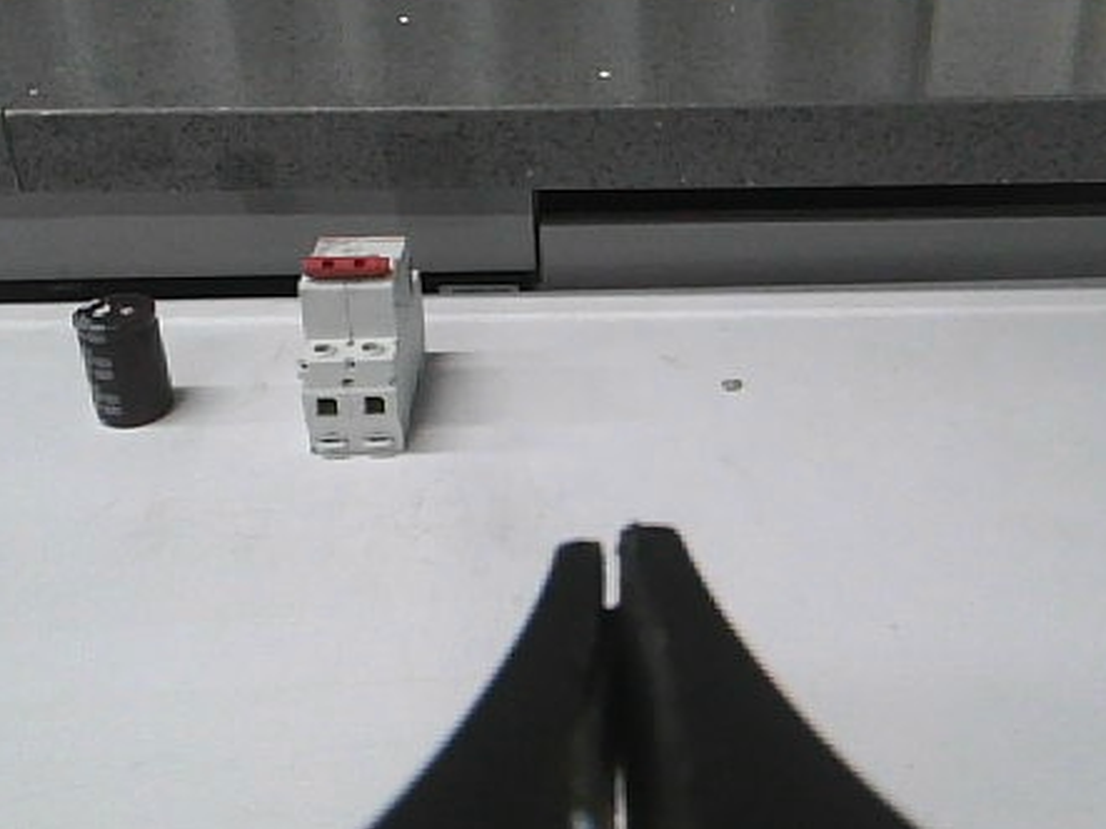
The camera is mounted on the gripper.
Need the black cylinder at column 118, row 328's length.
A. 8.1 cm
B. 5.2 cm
B
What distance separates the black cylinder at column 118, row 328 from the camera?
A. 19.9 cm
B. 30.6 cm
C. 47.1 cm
C
